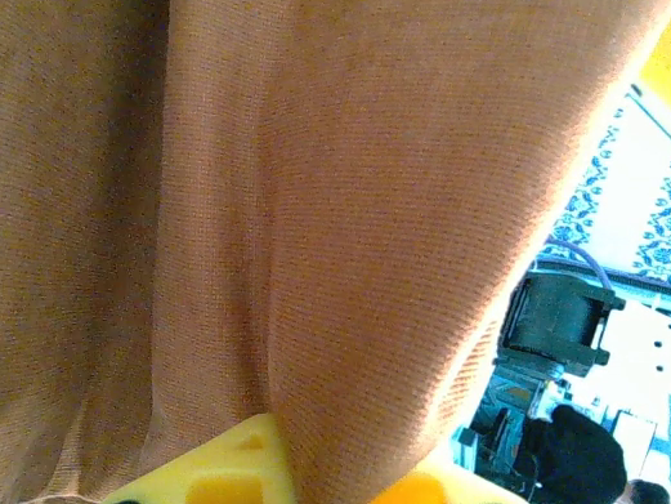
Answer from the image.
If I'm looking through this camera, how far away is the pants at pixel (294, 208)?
85 millimeters

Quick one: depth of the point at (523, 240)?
64 millimeters

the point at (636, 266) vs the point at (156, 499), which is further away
the point at (636, 266)

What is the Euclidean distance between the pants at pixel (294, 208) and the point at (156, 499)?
47 millimeters

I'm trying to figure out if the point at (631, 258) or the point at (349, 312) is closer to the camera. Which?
the point at (349, 312)

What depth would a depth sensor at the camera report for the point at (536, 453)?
2643 millimeters

